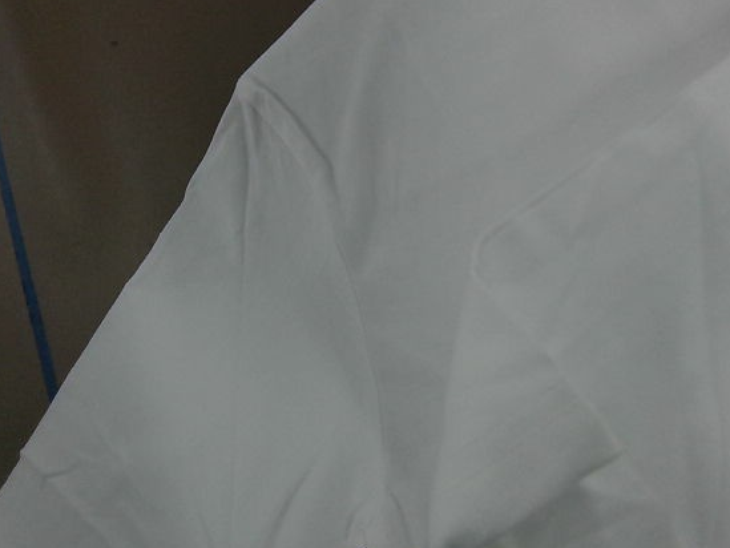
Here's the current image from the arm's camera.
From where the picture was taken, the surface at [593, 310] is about 256 mm away.
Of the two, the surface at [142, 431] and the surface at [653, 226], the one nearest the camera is the surface at [653, 226].
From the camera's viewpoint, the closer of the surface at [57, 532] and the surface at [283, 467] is the surface at [283, 467].
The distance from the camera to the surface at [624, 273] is 258 mm.
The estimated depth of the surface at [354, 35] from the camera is 327 mm.
